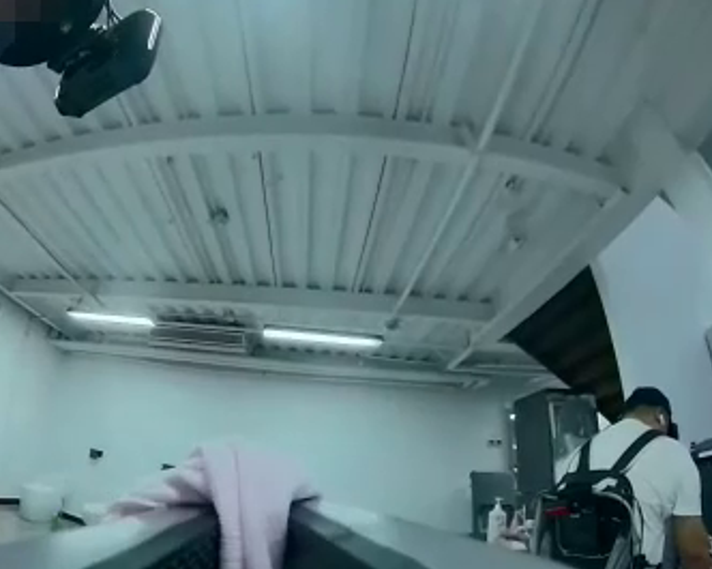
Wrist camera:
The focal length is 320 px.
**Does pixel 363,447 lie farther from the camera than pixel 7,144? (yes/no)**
yes

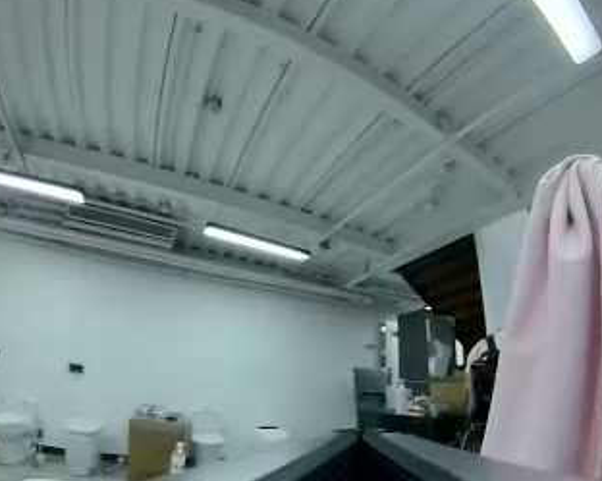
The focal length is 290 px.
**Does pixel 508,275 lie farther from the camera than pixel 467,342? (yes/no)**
no

